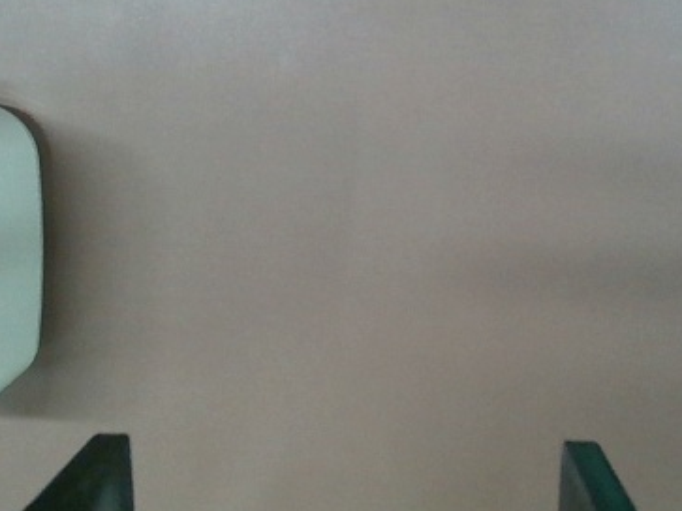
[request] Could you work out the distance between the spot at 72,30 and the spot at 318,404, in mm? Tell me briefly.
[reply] Taking depth into account, the spot at 72,30 and the spot at 318,404 are 390 mm apart.
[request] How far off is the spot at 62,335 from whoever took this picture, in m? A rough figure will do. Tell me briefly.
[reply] The estimated depth of the spot at 62,335 from the camera is 0.69 m.
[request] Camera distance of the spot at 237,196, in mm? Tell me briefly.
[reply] Measured from the camera, the spot at 237,196 is 637 mm away.
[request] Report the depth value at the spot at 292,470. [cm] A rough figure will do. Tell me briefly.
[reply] The camera is separated from the spot at 292,470 by 71 cm.
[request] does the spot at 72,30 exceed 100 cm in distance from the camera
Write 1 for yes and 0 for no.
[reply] 0
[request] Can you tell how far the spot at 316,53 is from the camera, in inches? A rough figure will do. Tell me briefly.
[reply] The range from the camera to the spot at 316,53 is 23 in.
